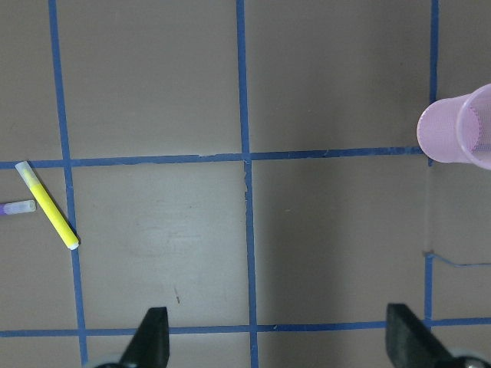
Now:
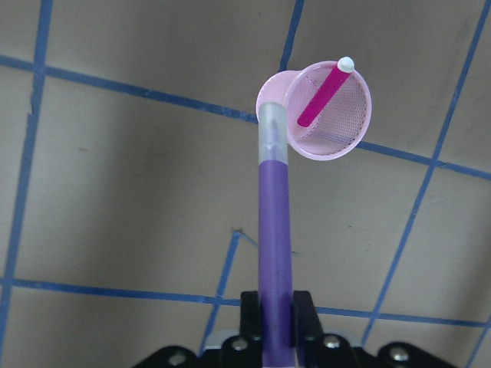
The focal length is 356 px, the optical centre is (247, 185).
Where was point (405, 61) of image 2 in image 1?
out of view
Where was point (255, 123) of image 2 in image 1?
[420, 153]
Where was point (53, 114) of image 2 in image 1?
[261, 188]
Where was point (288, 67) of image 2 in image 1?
[437, 98]
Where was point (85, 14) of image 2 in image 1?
[271, 109]
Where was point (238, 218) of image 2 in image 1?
[426, 241]
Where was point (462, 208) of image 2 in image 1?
out of view
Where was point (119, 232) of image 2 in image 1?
[326, 272]
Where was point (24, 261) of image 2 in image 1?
[258, 309]
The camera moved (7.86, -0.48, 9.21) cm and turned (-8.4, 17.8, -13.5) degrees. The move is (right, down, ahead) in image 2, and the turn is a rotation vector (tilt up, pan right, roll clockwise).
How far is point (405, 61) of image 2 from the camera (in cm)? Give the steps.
In image 1: out of view, so can't triangulate
Estimated depth ≈ 43.8 cm
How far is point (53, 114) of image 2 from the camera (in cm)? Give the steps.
In image 1: (261, 188)
Lens distortion: small
Without the rotation = (261, 188) rotated by (8.4, -17.8, 13.5) degrees = (154, 125)
Parallax in x = 154 − 53 = 101 px
Pixels from centre = 154 − 247 = -93 px
Depth = (focal length × move right − pixels from centre × move ahead) ÷ parallax = (356 × 7.86 − (-93) × 9.21) ÷ 101 = (2798.16 − (-856.53)) ÷ 101 = 3654.69 ÷ 101 = 36.2 cm
